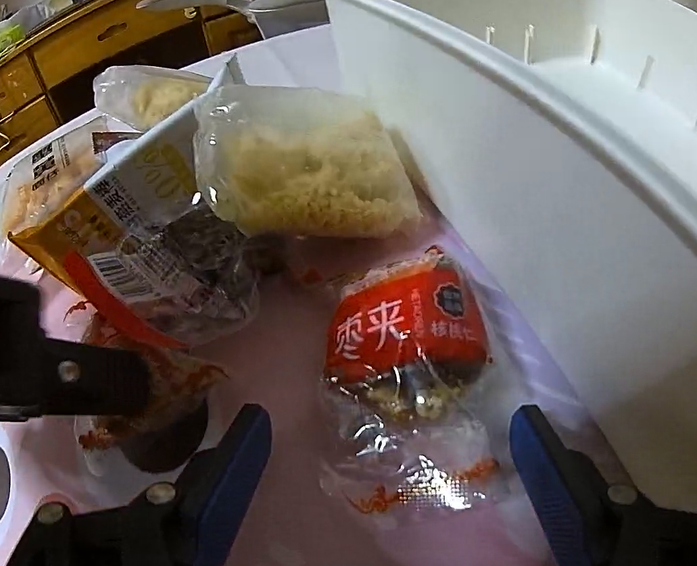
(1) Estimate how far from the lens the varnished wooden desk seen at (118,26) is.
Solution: About 32.8 inches
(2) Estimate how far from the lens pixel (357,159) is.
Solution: About 5.8 inches
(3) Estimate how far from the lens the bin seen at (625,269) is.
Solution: About 2.9 inches
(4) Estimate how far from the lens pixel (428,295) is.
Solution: About 4.6 inches
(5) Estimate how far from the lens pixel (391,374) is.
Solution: About 4.3 inches
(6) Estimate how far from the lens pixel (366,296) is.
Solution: About 5.0 inches
